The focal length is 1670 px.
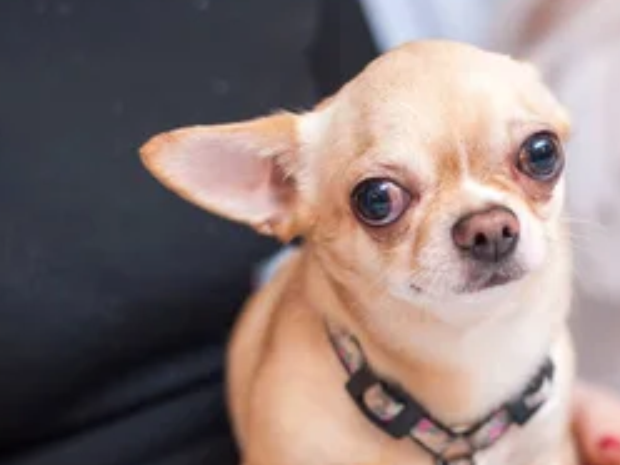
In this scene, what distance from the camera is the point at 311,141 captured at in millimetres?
627

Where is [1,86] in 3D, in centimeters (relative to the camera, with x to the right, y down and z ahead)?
(-15, -7, 81)

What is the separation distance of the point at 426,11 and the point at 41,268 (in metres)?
0.61

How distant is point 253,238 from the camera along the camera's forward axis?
34.9 inches

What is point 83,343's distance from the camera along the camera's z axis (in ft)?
2.72

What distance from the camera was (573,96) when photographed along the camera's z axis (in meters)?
1.05

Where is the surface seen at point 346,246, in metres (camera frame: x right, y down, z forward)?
(0.01, 0.01, 0.63)

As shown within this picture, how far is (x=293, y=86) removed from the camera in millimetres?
901

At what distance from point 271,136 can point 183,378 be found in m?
0.30

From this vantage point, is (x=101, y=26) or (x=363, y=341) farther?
(x=101, y=26)

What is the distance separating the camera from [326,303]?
0.68 meters

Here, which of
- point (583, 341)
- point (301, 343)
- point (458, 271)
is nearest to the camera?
point (458, 271)

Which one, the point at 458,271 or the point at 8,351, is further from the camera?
the point at 8,351

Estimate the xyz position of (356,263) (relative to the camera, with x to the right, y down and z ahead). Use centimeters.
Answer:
(2, 1, 63)

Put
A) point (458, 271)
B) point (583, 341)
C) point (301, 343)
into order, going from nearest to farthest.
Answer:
point (458, 271) → point (301, 343) → point (583, 341)

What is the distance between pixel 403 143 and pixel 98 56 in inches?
11.2

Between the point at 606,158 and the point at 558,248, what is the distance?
0.41 m

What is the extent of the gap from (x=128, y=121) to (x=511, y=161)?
0.93ft

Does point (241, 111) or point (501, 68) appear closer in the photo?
point (501, 68)

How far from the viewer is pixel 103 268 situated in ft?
2.71

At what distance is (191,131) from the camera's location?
0.61 meters

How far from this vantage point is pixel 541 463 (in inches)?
28.2
